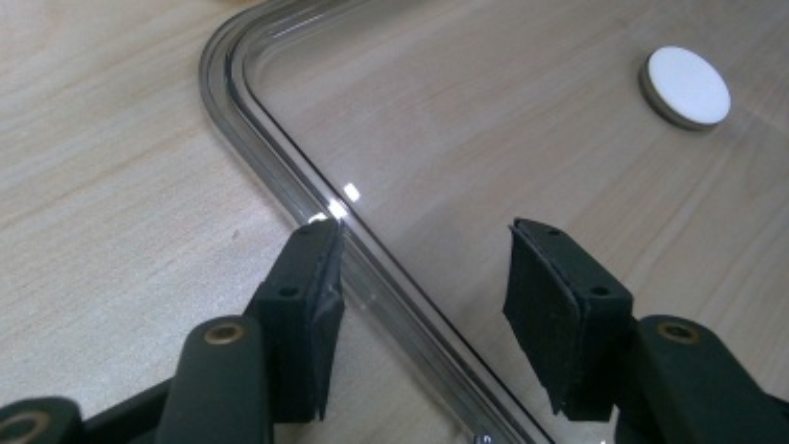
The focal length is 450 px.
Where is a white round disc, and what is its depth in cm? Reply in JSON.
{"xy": [687, 82], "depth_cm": 17.3}
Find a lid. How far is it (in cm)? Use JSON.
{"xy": [426, 103], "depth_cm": 14.5}
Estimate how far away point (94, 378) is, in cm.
9.5
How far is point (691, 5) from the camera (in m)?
0.207
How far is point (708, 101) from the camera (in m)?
0.171
